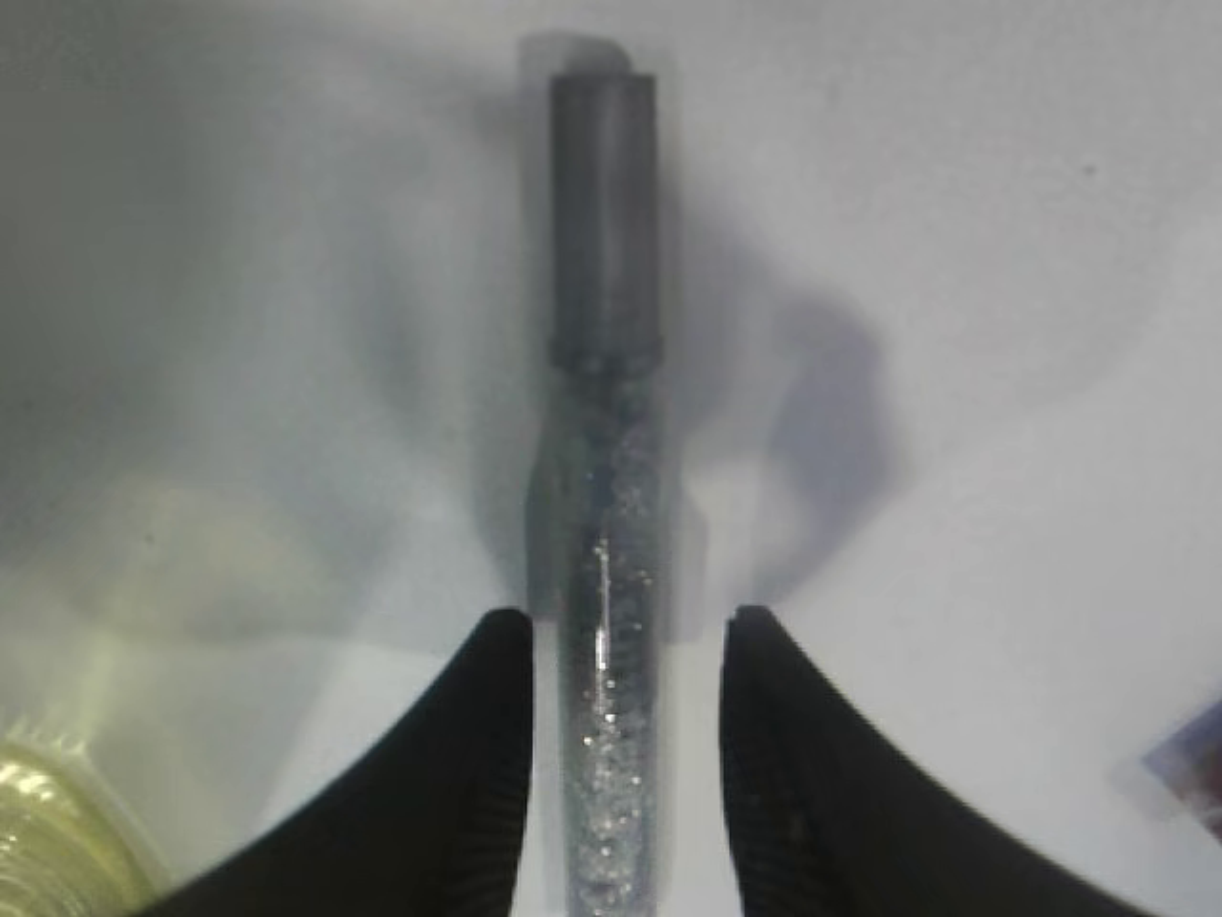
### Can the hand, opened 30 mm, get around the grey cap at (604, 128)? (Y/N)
Y

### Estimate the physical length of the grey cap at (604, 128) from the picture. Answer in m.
0.034 m

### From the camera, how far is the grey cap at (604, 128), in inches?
4.2 in

